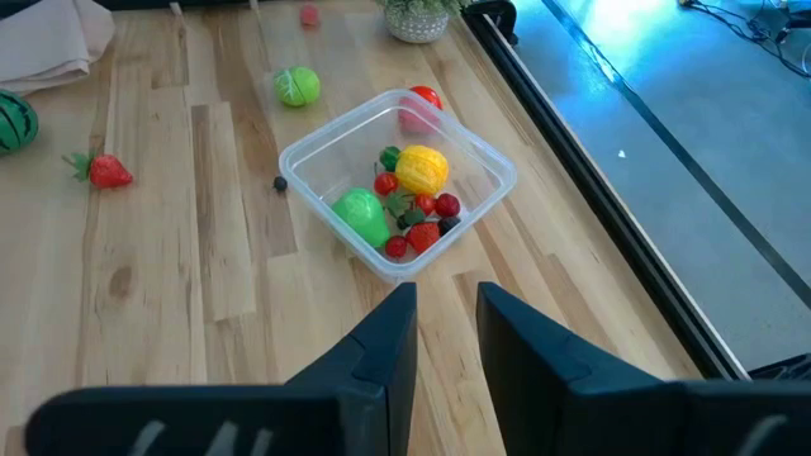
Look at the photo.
Measured side to side, is the smooth green ball located at (297, 84) larger than 8.8 centimetres?
=> nope
Camera distance of the small red tomato located at (384, 181)? Answer in a sentence.
=> The small red tomato located at (384, 181) sits 41.7 centimetres from the camera.
What's the minimum gripper opening that fits around the yellow fruit located at (421, 171)? Answer in a sentence.
=> Edge to edge, the yellow fruit located at (421, 171) spans 5.3 centimetres.
Distance of the small red round fruit located at (395, 245) from the lens? Answer in a sentence.
=> From where the picture was taken, the small red round fruit located at (395, 245) is about 38.6 centimetres away.
What's the range from the camera to the smooth green ball located at (297, 84)? Answer in a sentence.
=> The range from the camera to the smooth green ball located at (297, 84) is 48.4 centimetres.
